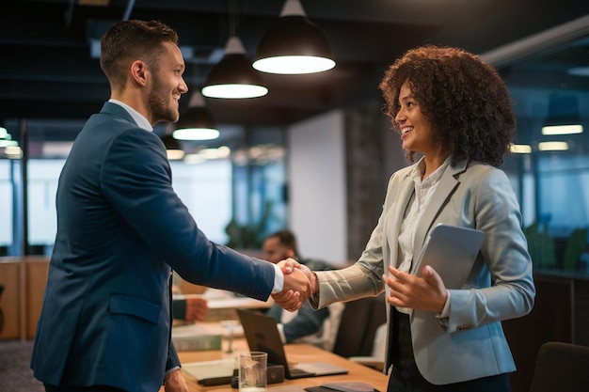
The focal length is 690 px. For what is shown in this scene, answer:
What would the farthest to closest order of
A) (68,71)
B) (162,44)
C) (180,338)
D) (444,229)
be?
(68,71) → (180,338) → (162,44) → (444,229)

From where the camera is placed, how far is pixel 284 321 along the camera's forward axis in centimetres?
448

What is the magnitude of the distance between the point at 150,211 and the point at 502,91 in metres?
0.99

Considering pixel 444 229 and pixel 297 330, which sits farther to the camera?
pixel 297 330

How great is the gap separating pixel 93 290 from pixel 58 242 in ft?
0.66

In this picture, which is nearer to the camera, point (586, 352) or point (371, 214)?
point (586, 352)

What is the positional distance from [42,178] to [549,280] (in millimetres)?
8133

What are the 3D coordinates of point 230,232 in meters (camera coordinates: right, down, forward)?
(-0.95, 0.55, 10.40)

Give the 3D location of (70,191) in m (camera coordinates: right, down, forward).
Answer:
(-0.56, -0.01, 1.73)

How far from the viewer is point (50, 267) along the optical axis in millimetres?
1784

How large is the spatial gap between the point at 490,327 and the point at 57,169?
8.90 metres

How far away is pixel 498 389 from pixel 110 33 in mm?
1416

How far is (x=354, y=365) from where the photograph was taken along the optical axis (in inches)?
121

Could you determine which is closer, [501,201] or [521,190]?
[501,201]

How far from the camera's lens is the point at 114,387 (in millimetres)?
1648

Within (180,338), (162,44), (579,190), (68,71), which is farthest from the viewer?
(68,71)

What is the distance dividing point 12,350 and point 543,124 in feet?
20.7

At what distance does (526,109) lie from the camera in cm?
556

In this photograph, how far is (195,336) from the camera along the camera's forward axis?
3561 millimetres

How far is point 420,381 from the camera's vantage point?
1.81m

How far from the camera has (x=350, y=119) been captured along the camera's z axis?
915cm

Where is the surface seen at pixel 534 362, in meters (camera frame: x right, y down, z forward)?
(0.97, 0.67, 2.78)

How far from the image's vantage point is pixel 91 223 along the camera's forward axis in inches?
66.2
